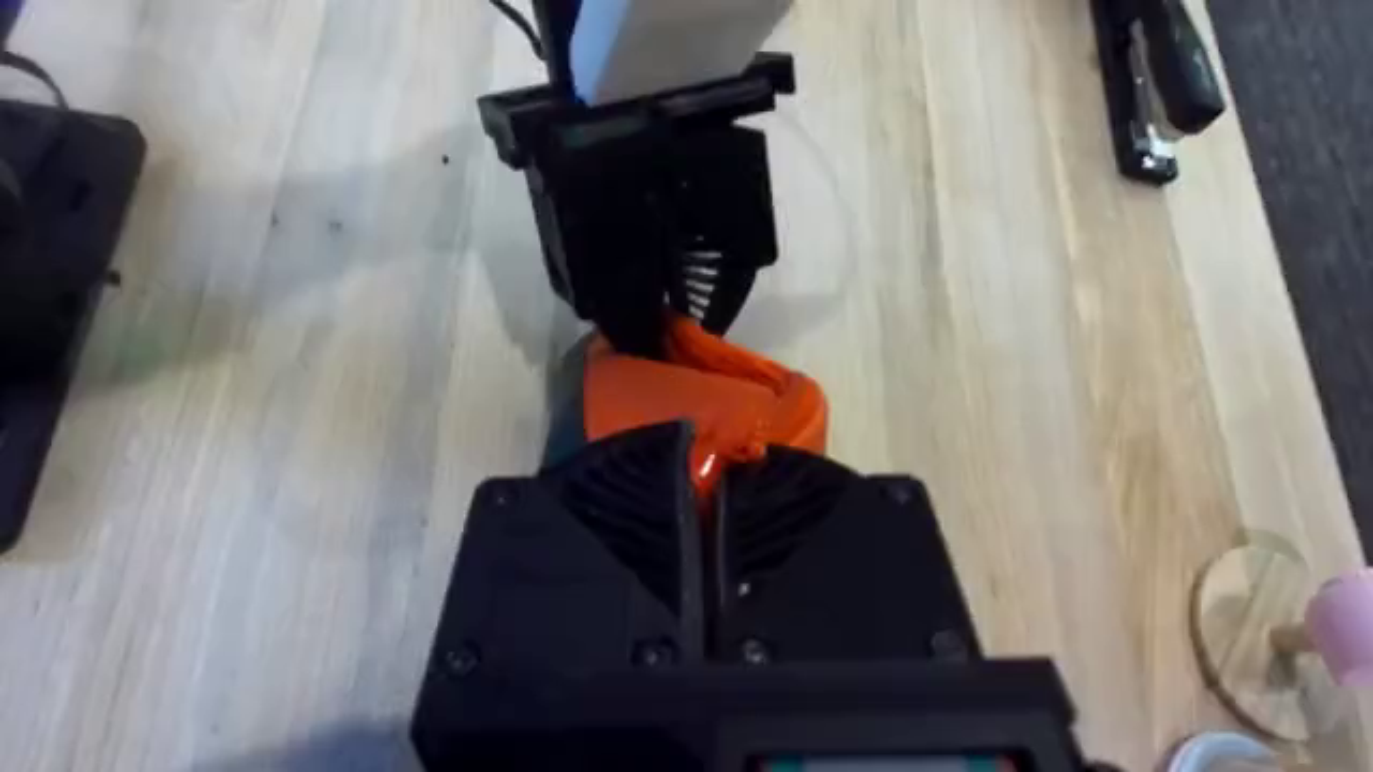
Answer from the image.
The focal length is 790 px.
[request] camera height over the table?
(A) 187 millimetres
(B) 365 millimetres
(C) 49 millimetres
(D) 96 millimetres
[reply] (B)
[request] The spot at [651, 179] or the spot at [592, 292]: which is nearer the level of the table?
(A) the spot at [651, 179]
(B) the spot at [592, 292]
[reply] (B)
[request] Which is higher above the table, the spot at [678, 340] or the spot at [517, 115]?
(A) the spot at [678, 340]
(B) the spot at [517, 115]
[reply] (B)
